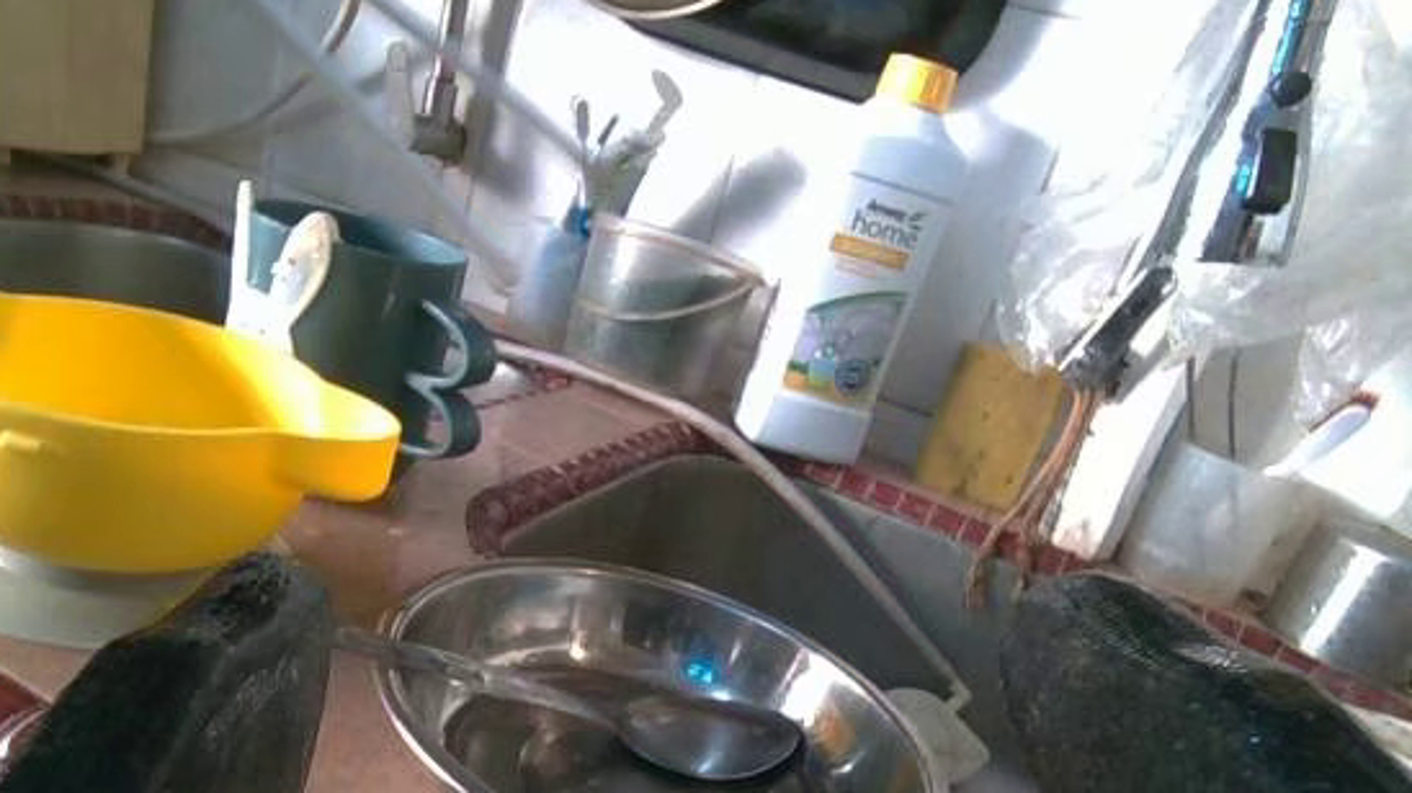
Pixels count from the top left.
The white bottle measures seven centimetres across.
Judging by eye, the yellow bowl is twenty-four centimetres from the camera.
The true length of the white bottle, not its pixel size, is twenty-three centimetres.
Seen from the camera, of the spoon seen at (694, 735) and the white bottle the further one is the white bottle.
